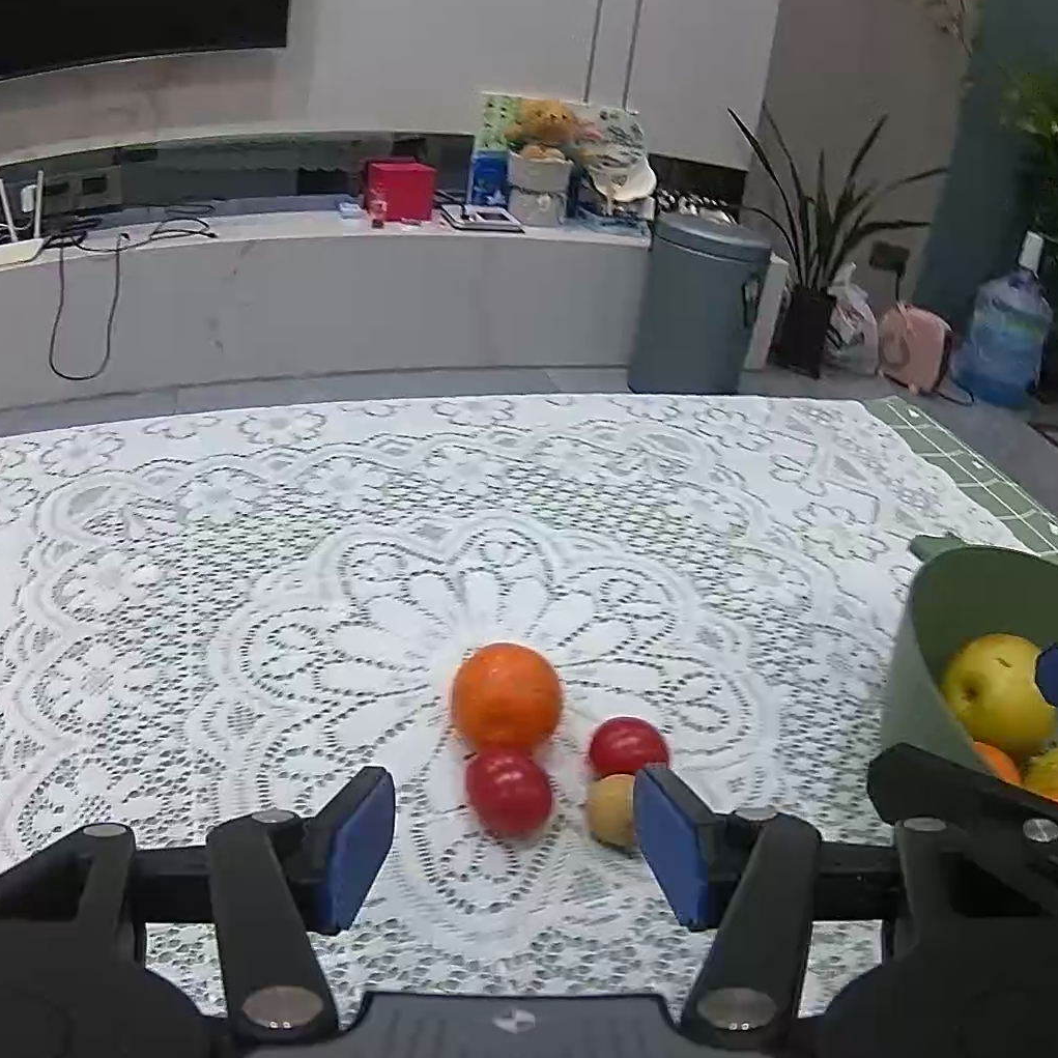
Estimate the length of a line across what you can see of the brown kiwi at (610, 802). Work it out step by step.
Physical span: about 2.5 cm
Endpoints: (610, 776), (610, 845)
Apparent span = 845 - 776 = 69 px
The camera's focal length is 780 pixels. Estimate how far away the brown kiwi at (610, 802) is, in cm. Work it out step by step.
Distance = focal length * physical span / apparent span = 780 * 2.5 / 69 = 28.3 cm
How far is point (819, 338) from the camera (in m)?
1.889
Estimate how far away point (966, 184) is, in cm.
192.0
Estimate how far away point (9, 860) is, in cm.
23.3
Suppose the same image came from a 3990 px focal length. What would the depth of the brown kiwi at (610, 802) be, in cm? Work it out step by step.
Distance = focal length * physical span / apparent span = 3990 * 2.5 / 69 = 144.6 cm
